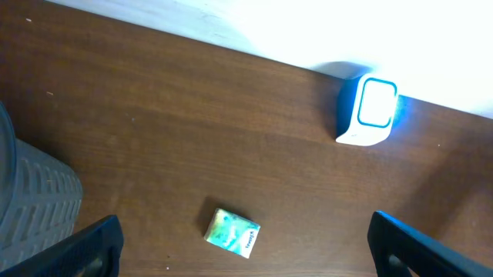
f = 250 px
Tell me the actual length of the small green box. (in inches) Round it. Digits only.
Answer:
3
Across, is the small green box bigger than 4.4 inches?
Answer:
No
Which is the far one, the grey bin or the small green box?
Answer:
small green box
